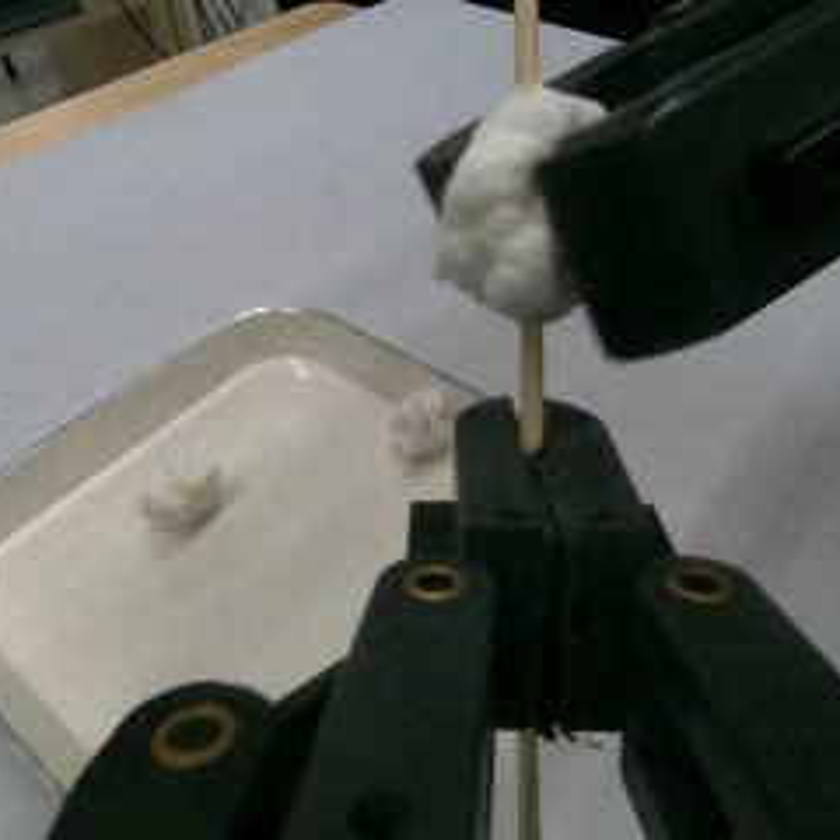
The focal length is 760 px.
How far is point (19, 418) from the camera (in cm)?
26.4
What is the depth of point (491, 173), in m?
0.083
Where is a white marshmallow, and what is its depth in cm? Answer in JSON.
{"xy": [180, 495], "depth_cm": 21.7}
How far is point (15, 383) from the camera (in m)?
0.277
